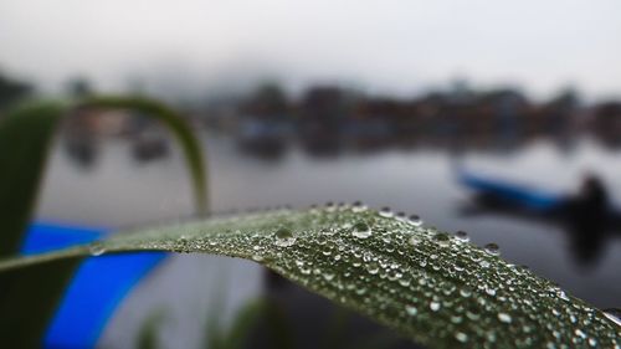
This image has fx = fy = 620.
breadth of the narrow green leaf @ (x=173, y=127): 1.1 cm.
the narrow green leaf @ (x=173, y=127) observed depth: 39.6 cm.
